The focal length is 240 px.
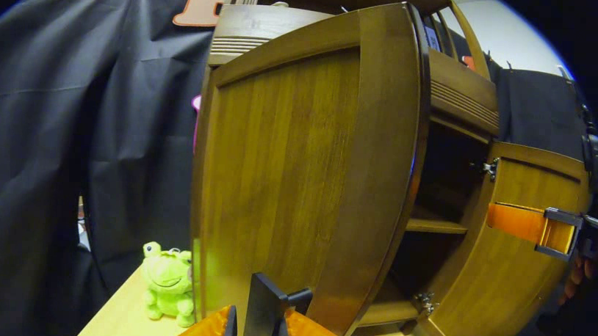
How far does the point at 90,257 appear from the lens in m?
0.46

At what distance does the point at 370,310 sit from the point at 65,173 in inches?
33.00

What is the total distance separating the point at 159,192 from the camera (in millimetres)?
630

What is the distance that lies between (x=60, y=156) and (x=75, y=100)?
15.5cm

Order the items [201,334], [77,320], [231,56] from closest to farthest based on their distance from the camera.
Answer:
1. [201,334]
2. [231,56]
3. [77,320]

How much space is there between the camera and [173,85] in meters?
0.60

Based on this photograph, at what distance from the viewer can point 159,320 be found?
38.7cm

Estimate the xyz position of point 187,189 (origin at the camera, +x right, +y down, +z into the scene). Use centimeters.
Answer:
(-34.0, 6.9, 66.1)

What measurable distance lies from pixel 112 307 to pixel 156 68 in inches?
31.34

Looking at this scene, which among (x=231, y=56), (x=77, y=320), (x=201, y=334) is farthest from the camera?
(x=77, y=320)

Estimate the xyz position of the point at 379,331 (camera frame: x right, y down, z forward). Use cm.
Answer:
(25.6, 49.5, 47.8)

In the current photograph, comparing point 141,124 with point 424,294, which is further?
point 141,124

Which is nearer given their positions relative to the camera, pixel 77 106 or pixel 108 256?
pixel 77 106

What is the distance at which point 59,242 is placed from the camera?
12.98 inches

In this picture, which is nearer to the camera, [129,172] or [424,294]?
[424,294]

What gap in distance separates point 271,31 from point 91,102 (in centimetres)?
49.0

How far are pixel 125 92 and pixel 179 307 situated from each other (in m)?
0.68

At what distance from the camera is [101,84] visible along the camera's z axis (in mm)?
421

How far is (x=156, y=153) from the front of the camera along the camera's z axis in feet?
1.99

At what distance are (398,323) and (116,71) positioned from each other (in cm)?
118.0

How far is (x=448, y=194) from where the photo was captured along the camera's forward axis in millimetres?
488

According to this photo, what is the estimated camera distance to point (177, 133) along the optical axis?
2.093 feet

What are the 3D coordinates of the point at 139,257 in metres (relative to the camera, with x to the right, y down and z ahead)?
(-0.522, 0.322, 0.589)
